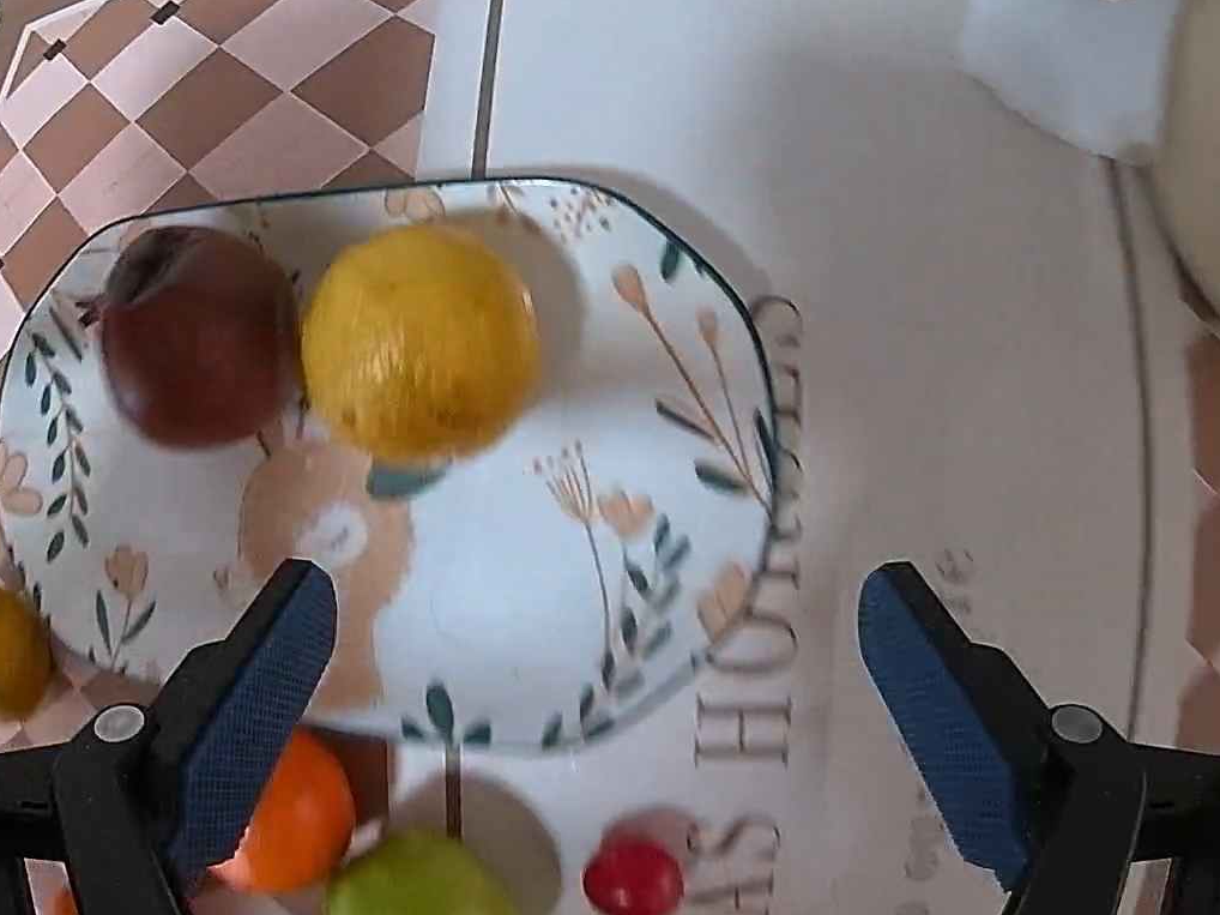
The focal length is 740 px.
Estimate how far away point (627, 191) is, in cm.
23.3
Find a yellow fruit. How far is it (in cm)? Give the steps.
Location: (422, 336)
Edges: (302, 368), (534, 321)
Size in pixels = sqrt((534 - 302)^2 + (368 - 321)^2) = 237 px
Physical size: about 5.9 cm
Depth = focal length * physical size / size in pixels = 740 * 5.9 / 237 = 18.4 cm
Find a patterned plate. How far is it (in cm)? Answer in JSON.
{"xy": [536, 590], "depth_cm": 20.8}
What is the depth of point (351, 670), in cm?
20.2
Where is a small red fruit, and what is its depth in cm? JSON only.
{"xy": [635, 883], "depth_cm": 17.7}
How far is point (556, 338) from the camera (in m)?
0.217
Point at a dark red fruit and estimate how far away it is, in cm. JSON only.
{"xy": [195, 308], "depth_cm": 17.7}
